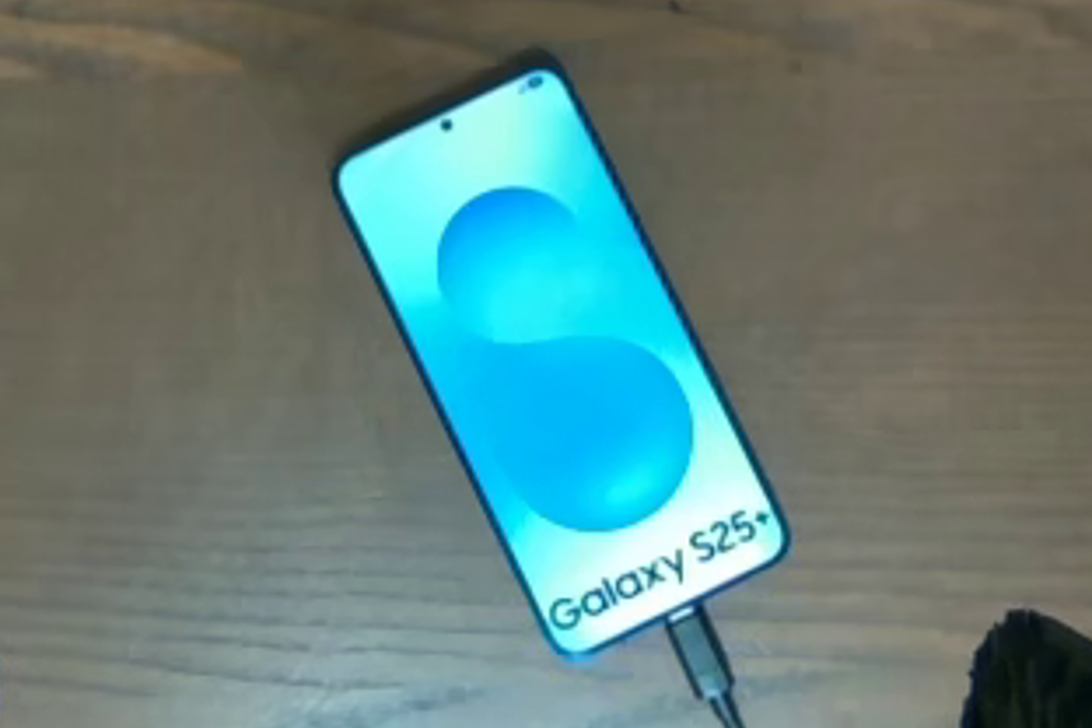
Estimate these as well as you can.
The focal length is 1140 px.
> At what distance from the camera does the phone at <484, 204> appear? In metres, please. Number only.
0.33
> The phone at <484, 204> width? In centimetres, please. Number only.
7
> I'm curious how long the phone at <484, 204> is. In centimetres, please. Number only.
16
